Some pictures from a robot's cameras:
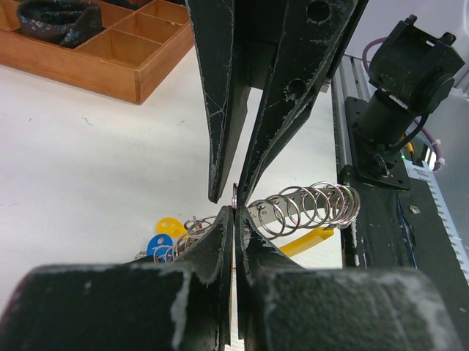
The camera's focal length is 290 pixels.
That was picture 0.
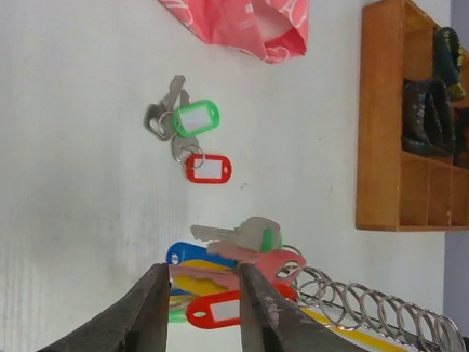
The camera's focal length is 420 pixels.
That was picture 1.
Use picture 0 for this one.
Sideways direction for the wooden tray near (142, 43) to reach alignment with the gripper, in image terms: right.
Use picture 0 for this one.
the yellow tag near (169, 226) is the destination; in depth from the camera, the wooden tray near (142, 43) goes closer
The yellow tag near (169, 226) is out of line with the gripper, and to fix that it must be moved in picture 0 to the right.
